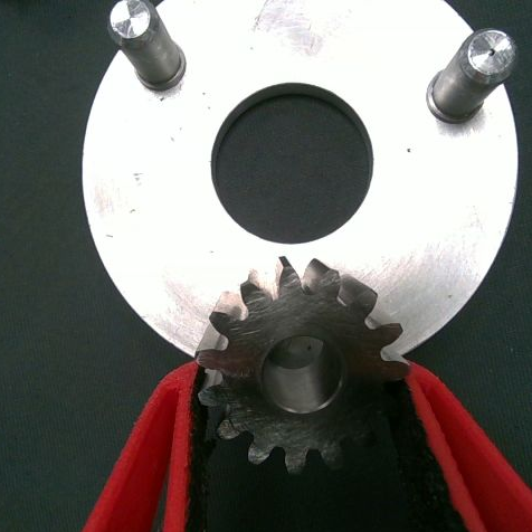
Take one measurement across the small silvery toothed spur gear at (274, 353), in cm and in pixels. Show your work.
Actual size ≈ 3.8 cm
Endpoints: (210, 316), (379, 414)
Size in the image = √((379 − 210)² + (414 − 316)²) = 195 px
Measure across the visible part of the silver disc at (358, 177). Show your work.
Actual size ≈ 13.3 cm
Endpoints: (84, 177), (515, 177)
Size in the image = 515 − 84 = 431 px
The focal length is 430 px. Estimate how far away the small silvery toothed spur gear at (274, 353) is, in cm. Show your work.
Distance from the camera = focal length × actual size / size in the image = 430 × 3.8 / 195 = 8.4 cm
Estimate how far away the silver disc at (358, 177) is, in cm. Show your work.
Distance from the camera = focal length × actual size / size in the image = 430 × 13.3 / 431 = 13.3 cm
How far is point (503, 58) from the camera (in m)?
0.10
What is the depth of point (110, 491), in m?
0.06
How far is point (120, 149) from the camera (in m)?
0.14
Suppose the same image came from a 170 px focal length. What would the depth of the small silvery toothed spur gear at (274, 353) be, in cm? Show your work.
Distance from the camera = focal length × actual size / size in the image = 170 × 3.8 / 195 = 3.3 cm
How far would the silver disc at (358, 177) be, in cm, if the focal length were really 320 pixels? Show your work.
Distance from the camera = focal length × actual size / size in the image = 320 × 13.3 / 431 = 9.9 cm
